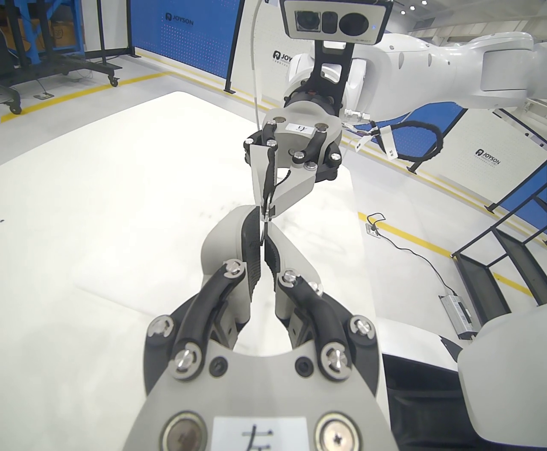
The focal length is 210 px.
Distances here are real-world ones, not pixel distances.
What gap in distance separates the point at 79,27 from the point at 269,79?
2243mm

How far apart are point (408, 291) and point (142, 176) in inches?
65.74

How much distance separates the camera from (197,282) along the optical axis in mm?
248

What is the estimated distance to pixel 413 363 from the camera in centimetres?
65.2

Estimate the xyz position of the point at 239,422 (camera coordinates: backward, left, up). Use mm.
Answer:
(-50, 7, -51)

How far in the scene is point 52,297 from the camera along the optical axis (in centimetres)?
18.6

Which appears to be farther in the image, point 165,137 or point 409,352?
point 409,352

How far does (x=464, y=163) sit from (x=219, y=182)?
3946mm

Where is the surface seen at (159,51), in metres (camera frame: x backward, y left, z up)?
(-2.713, 1.502, 2.457)

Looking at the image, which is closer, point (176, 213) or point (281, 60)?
point (176, 213)

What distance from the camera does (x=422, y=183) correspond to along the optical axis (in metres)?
2.844

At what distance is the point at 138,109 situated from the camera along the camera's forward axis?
46.2 centimetres

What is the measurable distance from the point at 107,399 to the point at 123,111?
1.721ft

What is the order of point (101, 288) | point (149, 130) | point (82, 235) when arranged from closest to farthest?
point (101, 288) < point (82, 235) < point (149, 130)

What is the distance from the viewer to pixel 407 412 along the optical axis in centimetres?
59.2

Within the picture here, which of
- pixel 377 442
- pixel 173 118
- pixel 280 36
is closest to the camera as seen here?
pixel 377 442

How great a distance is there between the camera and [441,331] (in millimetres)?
1216

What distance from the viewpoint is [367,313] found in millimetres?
311

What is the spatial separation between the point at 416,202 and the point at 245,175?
2.667m

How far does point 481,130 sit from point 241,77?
3.314m

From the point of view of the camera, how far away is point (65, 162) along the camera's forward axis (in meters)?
0.293

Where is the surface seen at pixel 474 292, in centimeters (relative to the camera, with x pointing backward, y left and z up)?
(-148.6, -163.6, -52.0)

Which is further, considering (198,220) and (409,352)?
(409,352)
